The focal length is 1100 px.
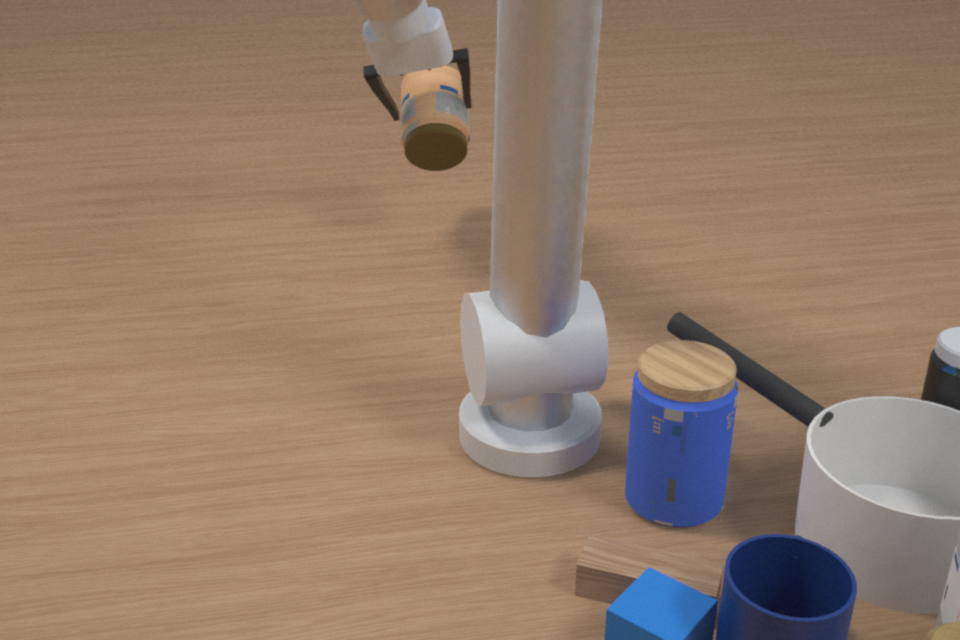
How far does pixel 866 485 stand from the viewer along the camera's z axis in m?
0.999

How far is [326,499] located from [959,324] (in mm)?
766

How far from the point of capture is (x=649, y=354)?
3.056ft

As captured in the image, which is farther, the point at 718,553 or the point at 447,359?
the point at 447,359

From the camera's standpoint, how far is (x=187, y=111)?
199.5 cm

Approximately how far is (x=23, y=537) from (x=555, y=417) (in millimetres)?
479

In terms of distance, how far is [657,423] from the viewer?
2.974ft

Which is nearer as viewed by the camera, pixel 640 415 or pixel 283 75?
pixel 640 415

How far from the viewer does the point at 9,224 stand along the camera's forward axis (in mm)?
1543

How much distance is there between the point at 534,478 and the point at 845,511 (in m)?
0.285

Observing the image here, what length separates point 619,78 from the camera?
2.172 metres

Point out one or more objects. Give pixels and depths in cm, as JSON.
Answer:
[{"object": "mug", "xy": [785, 590], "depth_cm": 80.4}, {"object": "jar", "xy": [680, 433], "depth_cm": 90.1}]

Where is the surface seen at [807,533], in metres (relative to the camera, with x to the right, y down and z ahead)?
(0.270, 0.176, 0.907)

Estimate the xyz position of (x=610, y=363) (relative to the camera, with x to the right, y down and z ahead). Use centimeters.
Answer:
(14.2, 4.7, 120.0)

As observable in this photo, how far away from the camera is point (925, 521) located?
81.7 cm

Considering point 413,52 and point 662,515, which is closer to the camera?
point 662,515

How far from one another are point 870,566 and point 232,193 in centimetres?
110.3

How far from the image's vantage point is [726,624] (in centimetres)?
75.4
